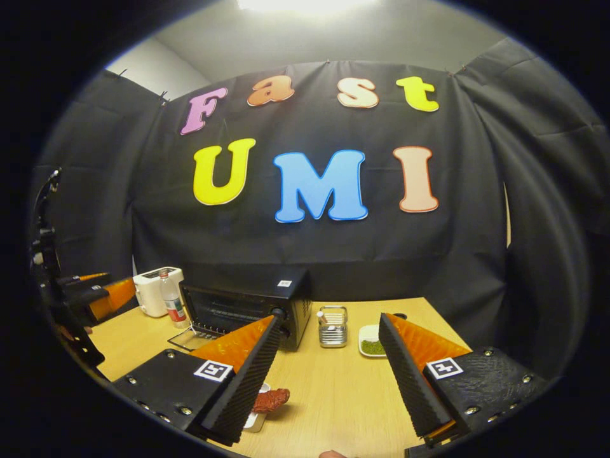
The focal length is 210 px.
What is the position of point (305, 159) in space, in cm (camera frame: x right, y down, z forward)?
(-0.3, -29.6, 73.8)

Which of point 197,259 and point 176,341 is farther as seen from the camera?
point 197,259

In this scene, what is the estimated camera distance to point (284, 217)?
0.763 metres

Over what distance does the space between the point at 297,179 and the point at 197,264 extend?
0.630 metres

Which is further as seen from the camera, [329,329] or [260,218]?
[260,218]

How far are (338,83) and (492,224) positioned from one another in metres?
0.952

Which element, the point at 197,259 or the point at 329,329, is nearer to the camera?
the point at 329,329

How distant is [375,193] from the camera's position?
0.690 m

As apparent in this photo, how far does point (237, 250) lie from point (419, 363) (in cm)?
82.2

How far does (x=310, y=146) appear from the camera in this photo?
0.733 metres

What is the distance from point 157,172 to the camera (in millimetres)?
880

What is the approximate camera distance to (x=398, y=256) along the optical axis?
67.7 cm

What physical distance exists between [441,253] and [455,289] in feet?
0.597

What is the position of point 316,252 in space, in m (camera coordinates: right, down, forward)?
(0.042, 0.096, 0.744)

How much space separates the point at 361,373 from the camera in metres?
0.326

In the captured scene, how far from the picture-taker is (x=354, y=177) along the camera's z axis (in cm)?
70.1

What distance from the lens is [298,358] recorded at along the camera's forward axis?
0.412 meters

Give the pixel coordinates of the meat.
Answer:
(271, 401)
